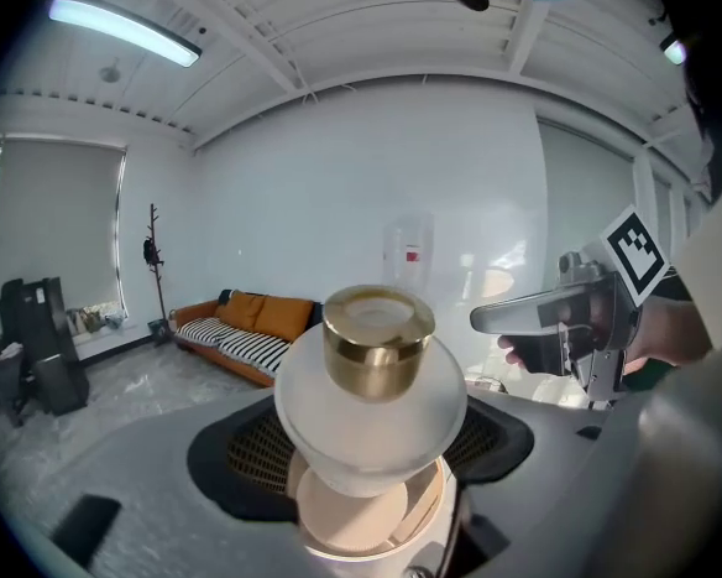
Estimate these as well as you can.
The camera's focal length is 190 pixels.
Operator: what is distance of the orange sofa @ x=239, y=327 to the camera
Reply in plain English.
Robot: Along the camera's viewing axis, the orange sofa @ x=239, y=327 is 1.608 m out.
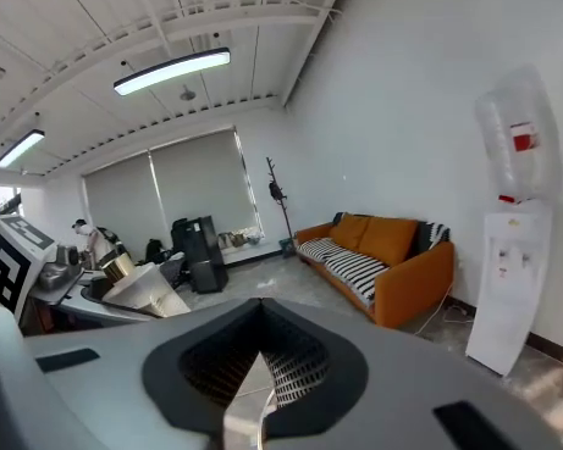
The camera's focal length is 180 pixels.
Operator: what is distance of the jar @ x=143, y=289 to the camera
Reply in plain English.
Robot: Along the camera's viewing axis, the jar @ x=143, y=289 is 0.140 m out.
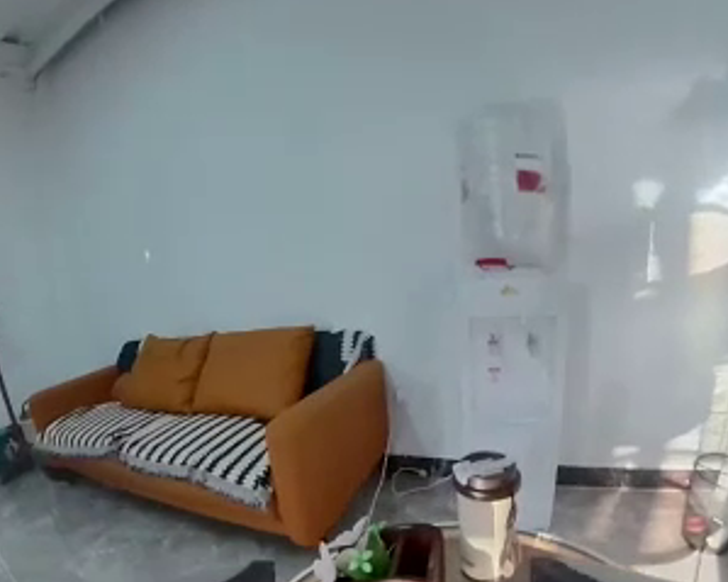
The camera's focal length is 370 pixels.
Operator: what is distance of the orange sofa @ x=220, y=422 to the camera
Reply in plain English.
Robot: Along the camera's viewing axis, the orange sofa @ x=220, y=422 is 1.328 m out.
